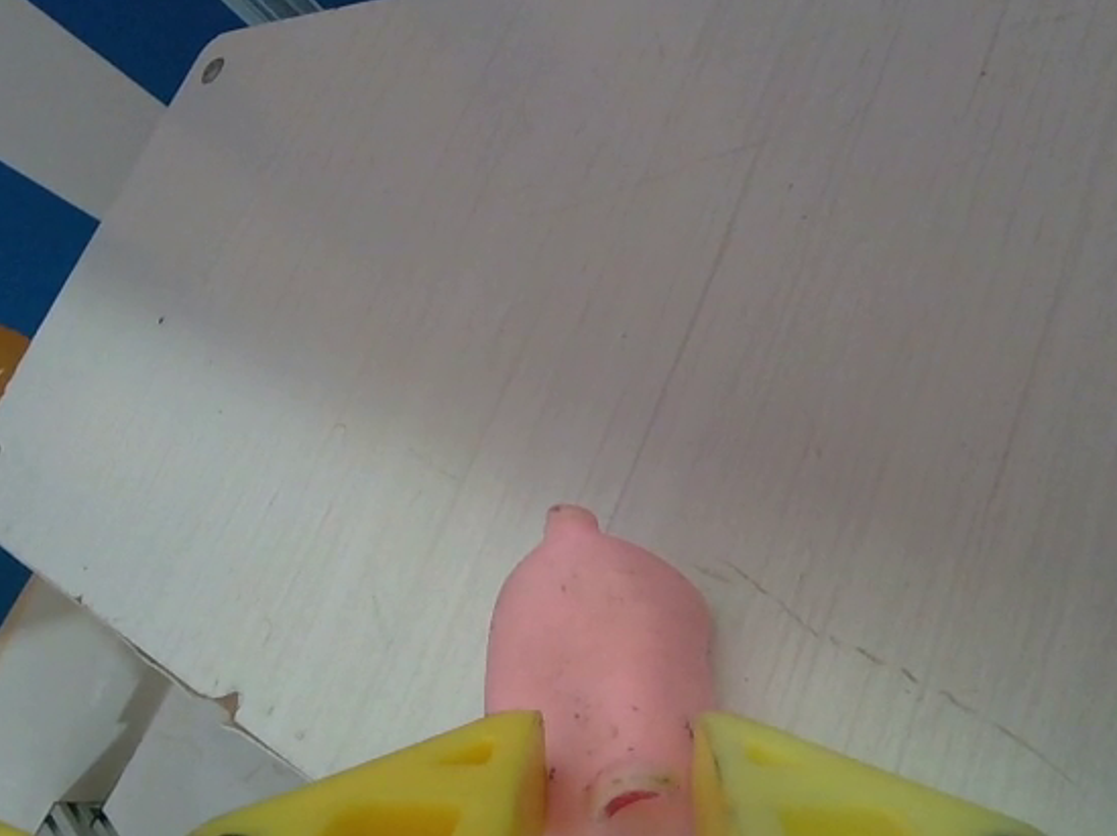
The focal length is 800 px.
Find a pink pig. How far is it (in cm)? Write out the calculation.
Position in the image: (599, 643)
Edges: (487, 707), (711, 707)
Size in the image = 711 - 487 = 224 px
True size: about 2.8 cm
Depth = focal length * true size / size in the image = 800 * 2.8 / 224 = 10.0 cm
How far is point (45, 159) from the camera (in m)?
0.592
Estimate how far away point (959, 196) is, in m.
0.122
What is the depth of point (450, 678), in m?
0.136
